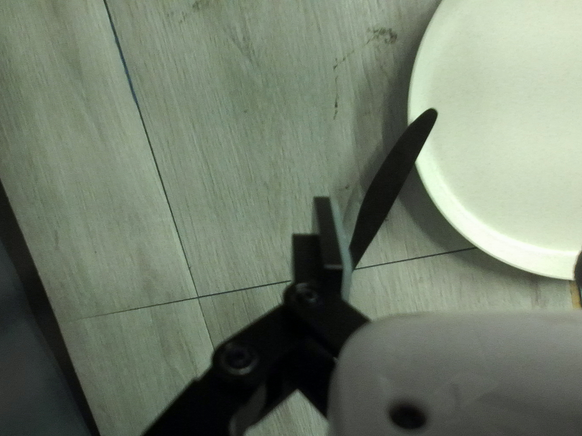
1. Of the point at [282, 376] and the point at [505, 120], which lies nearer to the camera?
point at [282, 376]
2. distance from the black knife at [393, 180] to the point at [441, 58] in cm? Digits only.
9
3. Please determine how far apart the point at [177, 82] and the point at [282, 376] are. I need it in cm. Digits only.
31
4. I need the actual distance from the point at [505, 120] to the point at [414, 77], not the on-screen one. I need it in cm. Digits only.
8
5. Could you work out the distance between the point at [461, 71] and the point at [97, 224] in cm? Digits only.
34
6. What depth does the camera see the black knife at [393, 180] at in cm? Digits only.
33
